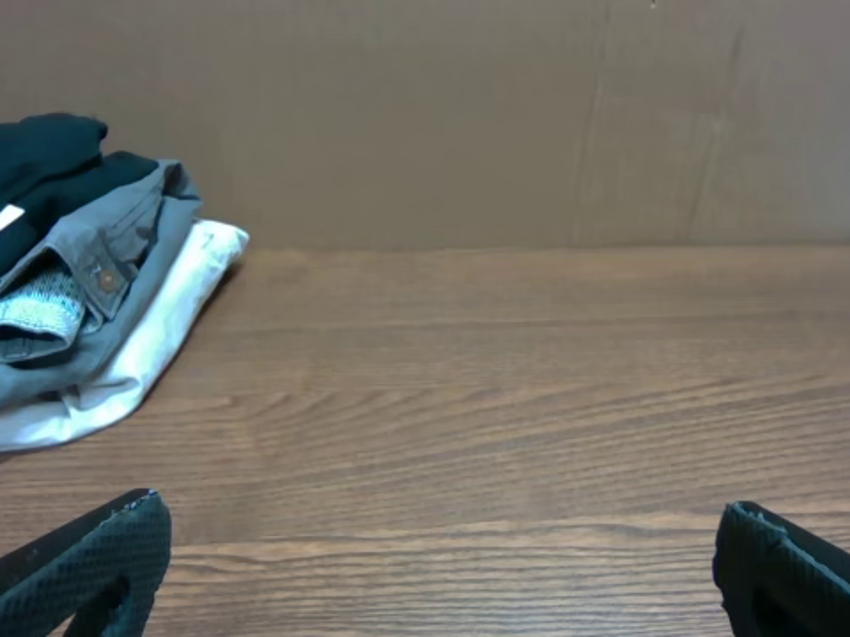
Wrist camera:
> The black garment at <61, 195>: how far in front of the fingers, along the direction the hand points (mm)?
296mm.
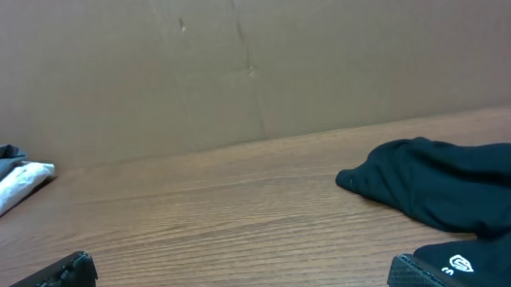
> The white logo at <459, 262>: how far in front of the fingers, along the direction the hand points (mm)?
135mm.
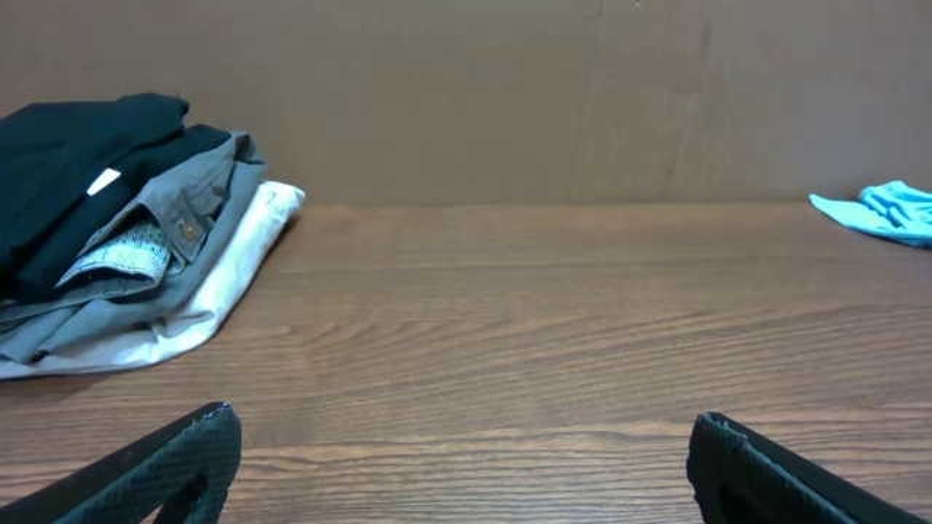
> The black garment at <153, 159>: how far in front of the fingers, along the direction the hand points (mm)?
298mm.
